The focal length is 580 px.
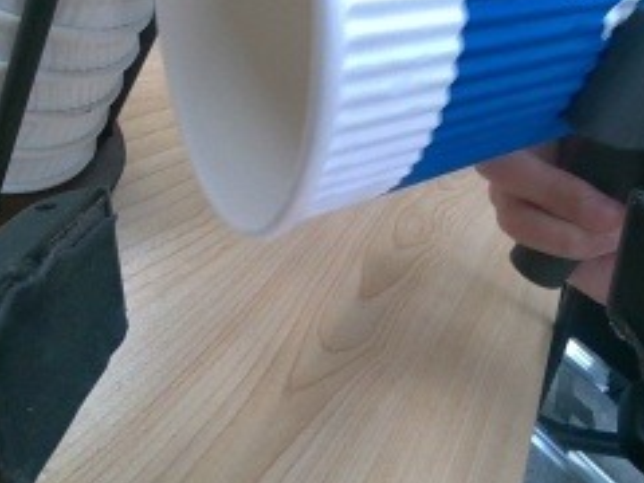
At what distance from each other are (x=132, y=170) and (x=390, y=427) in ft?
0.482

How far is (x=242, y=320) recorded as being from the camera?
8.71 inches

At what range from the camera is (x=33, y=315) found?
7.4 cm

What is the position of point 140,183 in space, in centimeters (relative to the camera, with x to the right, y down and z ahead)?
(-7.4, -2.4, 23.9)

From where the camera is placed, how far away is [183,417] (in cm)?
18.1

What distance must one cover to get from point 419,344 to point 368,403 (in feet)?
0.175

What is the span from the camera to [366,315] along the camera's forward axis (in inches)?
10.40

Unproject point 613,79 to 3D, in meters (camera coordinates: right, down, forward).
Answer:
(0.050, -0.028, 0.099)

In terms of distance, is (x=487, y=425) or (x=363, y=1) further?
(x=487, y=425)

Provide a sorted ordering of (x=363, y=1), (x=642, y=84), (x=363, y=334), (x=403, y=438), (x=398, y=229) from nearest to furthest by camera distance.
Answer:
(x=363, y=1), (x=642, y=84), (x=403, y=438), (x=363, y=334), (x=398, y=229)

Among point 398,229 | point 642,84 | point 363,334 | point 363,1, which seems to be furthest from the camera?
point 398,229

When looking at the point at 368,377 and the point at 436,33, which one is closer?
the point at 436,33

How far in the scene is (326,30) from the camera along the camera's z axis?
6.8 cm

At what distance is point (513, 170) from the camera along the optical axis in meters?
0.204

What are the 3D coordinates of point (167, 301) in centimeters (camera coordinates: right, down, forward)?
(-5.4, 2.1, 20.7)

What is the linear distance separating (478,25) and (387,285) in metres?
0.215

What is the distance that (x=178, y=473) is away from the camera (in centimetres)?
16.9

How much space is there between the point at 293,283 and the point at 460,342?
9.6cm

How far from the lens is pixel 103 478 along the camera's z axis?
0.157 meters

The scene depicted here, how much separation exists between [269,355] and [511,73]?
0.153 metres

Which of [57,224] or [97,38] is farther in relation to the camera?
[97,38]

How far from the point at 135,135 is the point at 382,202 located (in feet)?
0.481

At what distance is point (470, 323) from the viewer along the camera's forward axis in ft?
1.016
